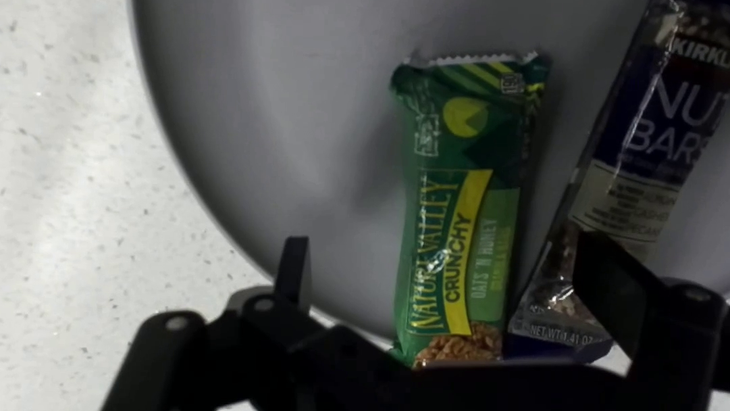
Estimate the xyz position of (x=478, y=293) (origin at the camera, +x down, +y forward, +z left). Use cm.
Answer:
(3.1, 17.8, -4.0)

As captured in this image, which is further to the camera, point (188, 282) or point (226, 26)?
point (188, 282)

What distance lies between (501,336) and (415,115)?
92 mm

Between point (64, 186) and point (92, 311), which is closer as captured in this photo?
point (64, 186)

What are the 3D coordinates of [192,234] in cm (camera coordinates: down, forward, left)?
(1.2, 20.0, 7.1)

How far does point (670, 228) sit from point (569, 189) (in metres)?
0.05

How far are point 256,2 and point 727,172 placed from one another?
0.608 feet

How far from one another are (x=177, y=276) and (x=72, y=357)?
7.1 centimetres

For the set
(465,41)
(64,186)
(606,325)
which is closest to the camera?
(606,325)

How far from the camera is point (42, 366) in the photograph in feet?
0.75

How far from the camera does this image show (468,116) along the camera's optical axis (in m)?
0.15

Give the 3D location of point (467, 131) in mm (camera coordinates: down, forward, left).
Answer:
(-23, 156, -32)

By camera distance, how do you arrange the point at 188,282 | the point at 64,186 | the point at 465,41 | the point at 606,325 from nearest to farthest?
1. the point at 606,325
2. the point at 465,41
3. the point at 64,186
4. the point at 188,282

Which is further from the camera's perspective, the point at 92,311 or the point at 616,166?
the point at 92,311

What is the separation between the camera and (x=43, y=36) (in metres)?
0.16

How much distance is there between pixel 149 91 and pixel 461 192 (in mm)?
106

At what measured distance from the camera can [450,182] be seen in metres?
0.16

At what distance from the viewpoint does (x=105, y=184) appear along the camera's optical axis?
188 mm

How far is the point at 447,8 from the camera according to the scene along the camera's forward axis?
0.532ft

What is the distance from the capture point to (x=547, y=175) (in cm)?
19.1

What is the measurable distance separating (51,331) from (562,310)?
0.22m

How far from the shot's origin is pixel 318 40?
0.540 ft

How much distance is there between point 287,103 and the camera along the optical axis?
6.84 inches
